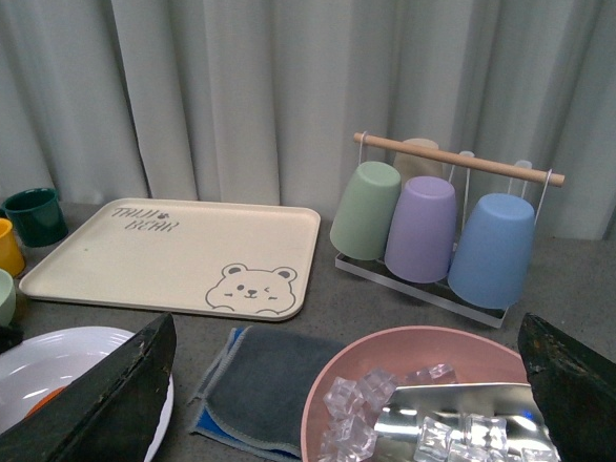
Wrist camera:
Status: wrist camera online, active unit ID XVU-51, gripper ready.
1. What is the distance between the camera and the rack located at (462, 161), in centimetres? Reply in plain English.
The camera is 50cm from the rack located at (462, 161).
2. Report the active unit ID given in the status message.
The active unit ID is XVU-51.
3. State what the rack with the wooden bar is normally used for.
Holding or drying cups
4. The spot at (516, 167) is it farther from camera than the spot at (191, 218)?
No
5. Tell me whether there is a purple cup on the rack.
Yes, there is.
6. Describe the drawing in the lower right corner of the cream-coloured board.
It is a simple line drawing of a bear.
